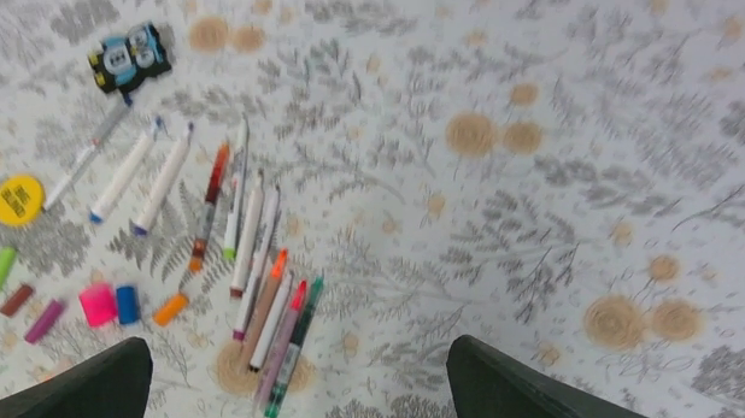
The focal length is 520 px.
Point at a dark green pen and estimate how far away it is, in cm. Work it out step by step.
Pixel: (301, 328)
Opposite edges: (269, 417), (321, 276)
Apparent size = √((321 − 269)² + (417 − 276)²) = 150 px
Actual size ≈ 11.7 cm
Depth = focal length × actual size ÷ apparent size = 520 × 11.7 ÷ 150 = 40.6 cm
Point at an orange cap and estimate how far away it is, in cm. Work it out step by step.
Pixel: (177, 304)
Opposite edges: (156, 323), (185, 296)
Apparent size = √((185 − 156)² + (323 − 296)²) = 40 px
Actual size ≈ 3.2 cm
Depth = focal length × actual size ÷ apparent size = 520 × 3.2 ÷ 40 = 41.6 cm
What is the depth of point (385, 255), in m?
0.416
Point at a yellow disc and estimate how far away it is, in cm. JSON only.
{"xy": [21, 192], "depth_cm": 48.2}
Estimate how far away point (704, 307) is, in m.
0.368
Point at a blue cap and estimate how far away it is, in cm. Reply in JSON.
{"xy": [128, 304], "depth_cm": 43.1}
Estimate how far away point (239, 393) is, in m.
0.411
